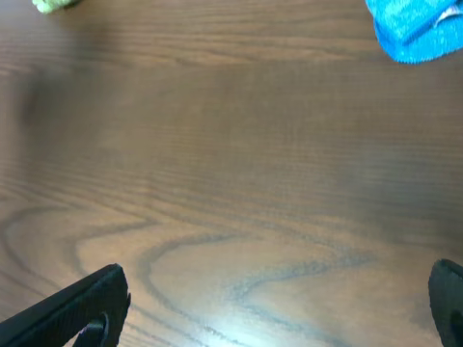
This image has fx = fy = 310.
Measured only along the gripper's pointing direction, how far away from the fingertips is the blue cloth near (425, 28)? Close to 21.4 cm.
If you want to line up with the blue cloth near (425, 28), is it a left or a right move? The blue cloth near (425, 28)? right.
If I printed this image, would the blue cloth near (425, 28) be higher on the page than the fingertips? Yes.
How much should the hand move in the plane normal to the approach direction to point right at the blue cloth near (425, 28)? The gripper should go 12.7 cm right and 7.3 cm up.
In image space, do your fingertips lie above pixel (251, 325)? Yes.
